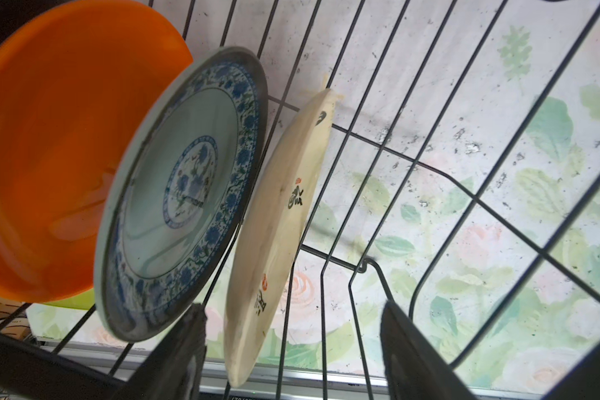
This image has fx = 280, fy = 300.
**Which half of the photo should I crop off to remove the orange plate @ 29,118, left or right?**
left

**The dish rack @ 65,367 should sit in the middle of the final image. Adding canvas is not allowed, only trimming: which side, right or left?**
right

